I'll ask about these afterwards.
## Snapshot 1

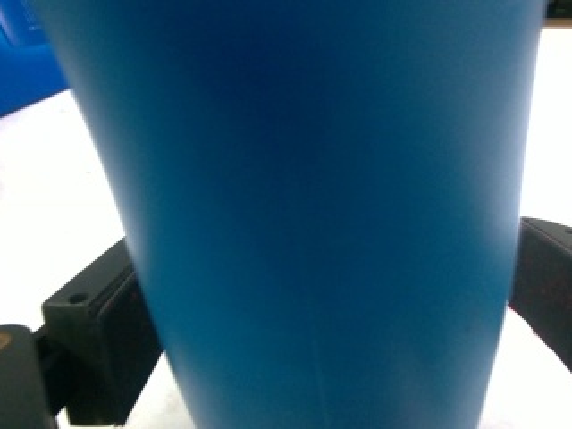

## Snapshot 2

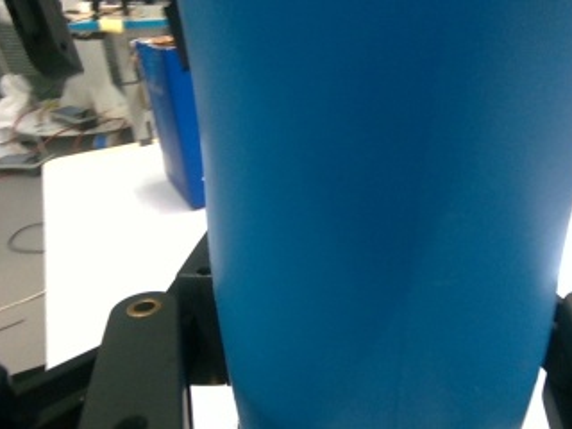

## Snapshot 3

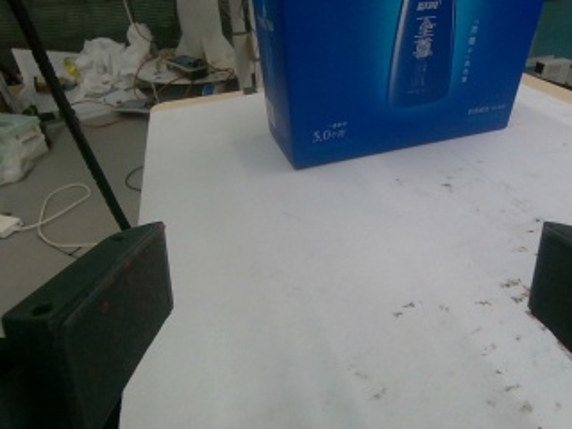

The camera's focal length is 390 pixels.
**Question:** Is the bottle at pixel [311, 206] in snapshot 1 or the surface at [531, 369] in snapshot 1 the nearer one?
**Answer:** bottle at pixel [311, 206] in snapshot 1

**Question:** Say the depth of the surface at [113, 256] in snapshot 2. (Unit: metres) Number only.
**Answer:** 0.363

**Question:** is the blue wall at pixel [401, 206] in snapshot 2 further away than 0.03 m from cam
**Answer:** yes

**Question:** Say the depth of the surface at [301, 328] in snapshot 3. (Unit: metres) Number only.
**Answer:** 0.235

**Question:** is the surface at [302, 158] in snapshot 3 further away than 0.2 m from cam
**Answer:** yes

